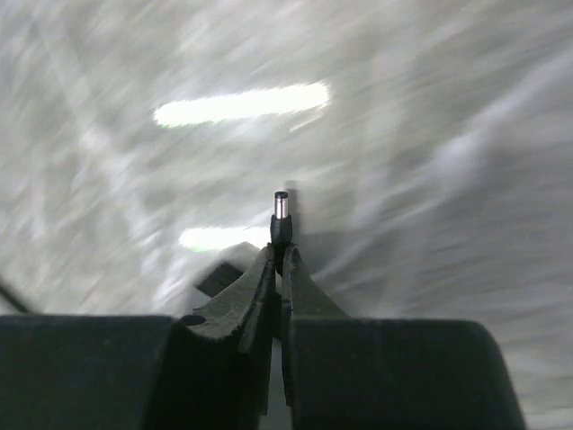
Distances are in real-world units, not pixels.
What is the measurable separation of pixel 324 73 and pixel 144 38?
0.243ft

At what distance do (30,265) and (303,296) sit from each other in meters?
0.19

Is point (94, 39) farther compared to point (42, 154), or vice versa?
point (42, 154)

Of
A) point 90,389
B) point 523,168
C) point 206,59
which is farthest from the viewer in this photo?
point 206,59

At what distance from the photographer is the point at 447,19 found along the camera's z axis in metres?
0.11

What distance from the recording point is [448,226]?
0.13 meters

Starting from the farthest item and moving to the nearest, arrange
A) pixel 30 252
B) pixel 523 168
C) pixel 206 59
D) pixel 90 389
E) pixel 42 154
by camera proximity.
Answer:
1. pixel 30 252
2. pixel 42 154
3. pixel 206 59
4. pixel 523 168
5. pixel 90 389

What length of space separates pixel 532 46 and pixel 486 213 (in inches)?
2.11

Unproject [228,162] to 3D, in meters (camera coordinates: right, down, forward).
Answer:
(-0.024, -0.022, 0.146)

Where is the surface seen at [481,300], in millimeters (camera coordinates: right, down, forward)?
(74, 32, 132)

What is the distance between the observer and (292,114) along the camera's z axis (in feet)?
0.43

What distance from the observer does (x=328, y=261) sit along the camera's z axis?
5.77 inches

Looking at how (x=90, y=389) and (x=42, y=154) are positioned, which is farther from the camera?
(x=42, y=154)

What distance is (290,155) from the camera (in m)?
0.14

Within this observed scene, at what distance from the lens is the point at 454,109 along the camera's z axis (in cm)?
11.5

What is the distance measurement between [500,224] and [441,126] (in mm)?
40

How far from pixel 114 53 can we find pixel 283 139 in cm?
8.0

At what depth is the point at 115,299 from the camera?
7.57 inches

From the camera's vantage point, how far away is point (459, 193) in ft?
0.40

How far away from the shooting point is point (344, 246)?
0.14 meters

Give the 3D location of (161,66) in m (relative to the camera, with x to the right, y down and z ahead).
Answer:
(-0.050, -0.059, 0.141)

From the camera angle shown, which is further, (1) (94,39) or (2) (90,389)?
(1) (94,39)

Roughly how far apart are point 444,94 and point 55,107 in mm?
166
